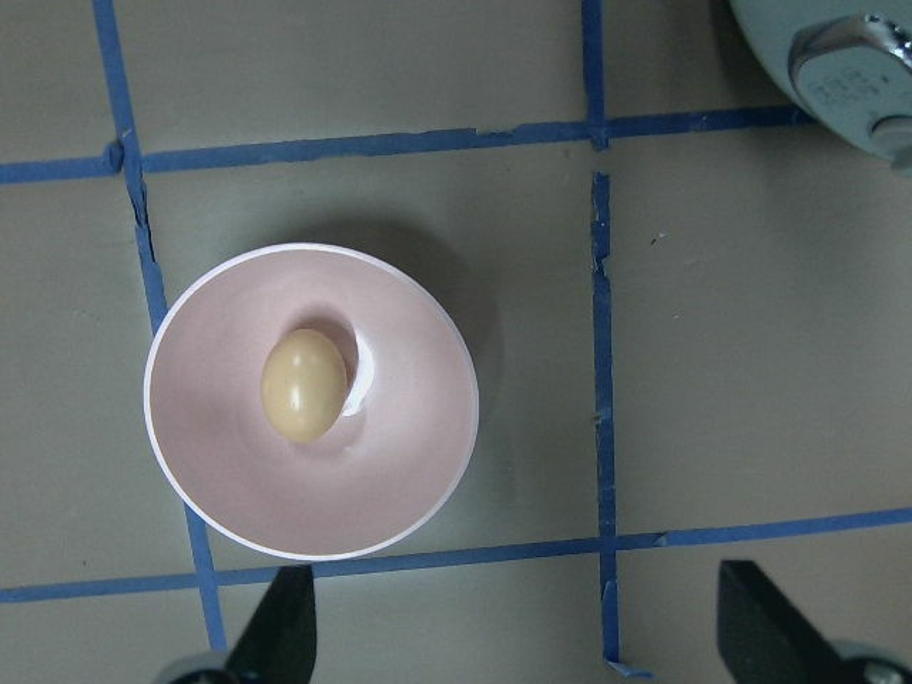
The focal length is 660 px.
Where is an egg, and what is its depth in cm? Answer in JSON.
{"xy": [305, 381], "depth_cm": 32.4}
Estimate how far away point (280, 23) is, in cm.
32.4
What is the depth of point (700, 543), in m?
0.400
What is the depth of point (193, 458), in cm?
31.6
